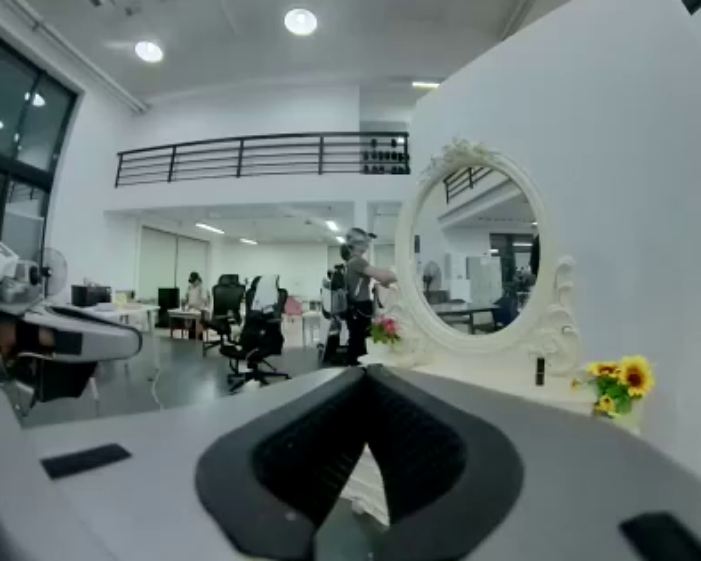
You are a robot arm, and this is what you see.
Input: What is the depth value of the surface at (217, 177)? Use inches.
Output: 176 in.
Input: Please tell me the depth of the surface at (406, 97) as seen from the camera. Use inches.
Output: 180 in.
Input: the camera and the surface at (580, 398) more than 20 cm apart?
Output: Yes.
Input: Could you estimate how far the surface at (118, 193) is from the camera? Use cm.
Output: 465 cm.
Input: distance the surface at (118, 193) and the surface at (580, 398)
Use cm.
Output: 725 cm.
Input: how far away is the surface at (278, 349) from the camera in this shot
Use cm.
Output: 282 cm.
